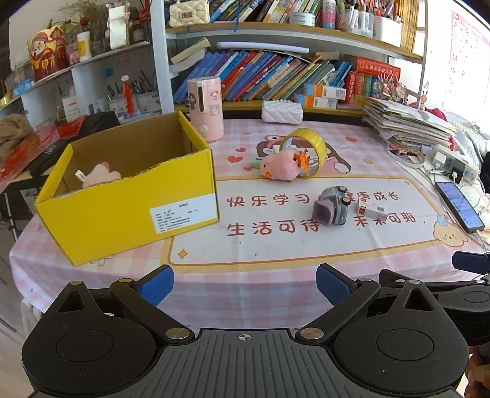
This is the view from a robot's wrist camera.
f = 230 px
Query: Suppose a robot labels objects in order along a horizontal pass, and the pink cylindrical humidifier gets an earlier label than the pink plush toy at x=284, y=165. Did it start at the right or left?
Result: Left.
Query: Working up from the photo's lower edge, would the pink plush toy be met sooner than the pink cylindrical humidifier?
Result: Yes.
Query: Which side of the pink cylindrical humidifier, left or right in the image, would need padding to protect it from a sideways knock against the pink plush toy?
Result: Right.
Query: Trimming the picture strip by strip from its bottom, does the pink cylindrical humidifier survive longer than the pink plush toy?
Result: Yes.
